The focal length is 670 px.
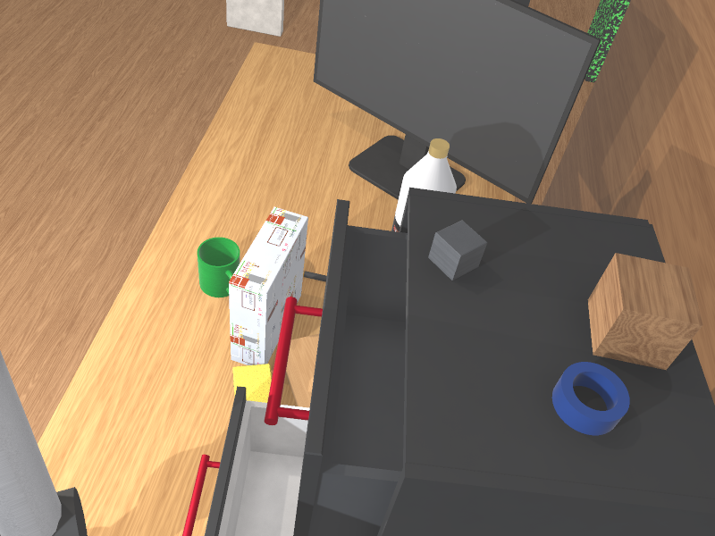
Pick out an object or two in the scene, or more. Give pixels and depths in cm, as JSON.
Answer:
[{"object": "monitor", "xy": [455, 84], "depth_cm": 124.9}, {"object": "block", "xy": [643, 312], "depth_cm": 47.1}, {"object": "cube", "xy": [457, 249], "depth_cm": 52.9}]

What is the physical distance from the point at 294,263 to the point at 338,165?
454mm

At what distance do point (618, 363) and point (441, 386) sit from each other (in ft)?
0.47

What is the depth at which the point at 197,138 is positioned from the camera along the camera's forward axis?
268.9 cm

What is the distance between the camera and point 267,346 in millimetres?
1046

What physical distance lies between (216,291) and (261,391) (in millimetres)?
222

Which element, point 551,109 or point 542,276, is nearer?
point 542,276

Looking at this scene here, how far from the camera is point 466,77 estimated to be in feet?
4.02

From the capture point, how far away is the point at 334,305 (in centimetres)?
53.0

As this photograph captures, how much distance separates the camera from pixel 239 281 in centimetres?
94.4

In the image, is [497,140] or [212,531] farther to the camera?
[497,140]

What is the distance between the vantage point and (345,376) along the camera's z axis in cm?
67.0

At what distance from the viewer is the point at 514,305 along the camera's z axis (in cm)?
53.7

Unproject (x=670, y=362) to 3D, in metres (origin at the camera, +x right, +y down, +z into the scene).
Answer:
(0.236, 0.071, 0.504)

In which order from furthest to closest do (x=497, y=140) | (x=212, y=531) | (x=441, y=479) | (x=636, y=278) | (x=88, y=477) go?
(x=497, y=140) > (x=88, y=477) > (x=212, y=531) > (x=636, y=278) > (x=441, y=479)

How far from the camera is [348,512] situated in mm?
512

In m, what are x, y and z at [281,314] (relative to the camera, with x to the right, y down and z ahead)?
(-0.122, 0.076, 1.081)

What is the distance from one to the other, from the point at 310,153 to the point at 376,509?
106.4 cm
